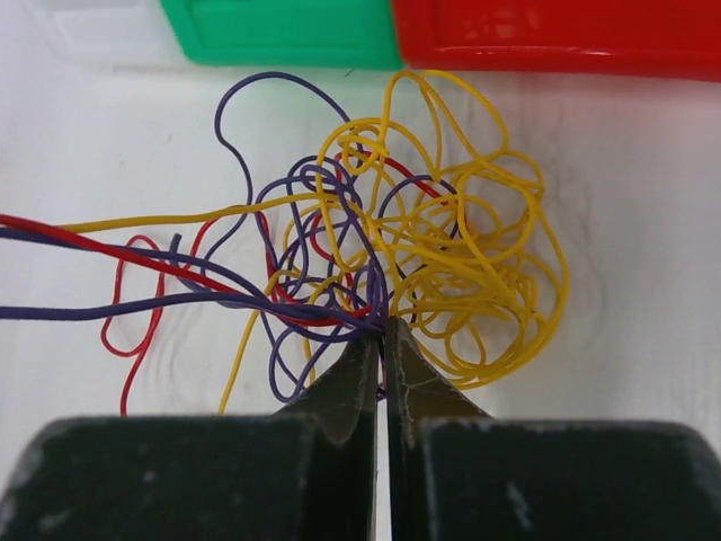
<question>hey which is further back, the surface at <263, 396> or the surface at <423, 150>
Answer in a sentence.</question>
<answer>The surface at <263, 396> lies farther out.</answer>
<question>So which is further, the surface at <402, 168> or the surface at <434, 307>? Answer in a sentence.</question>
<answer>I think the surface at <402, 168>.</answer>
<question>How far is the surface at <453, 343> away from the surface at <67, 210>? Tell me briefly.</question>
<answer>Around 283 mm, point to point.</answer>
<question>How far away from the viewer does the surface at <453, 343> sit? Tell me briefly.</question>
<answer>Depth: 183 mm.</answer>
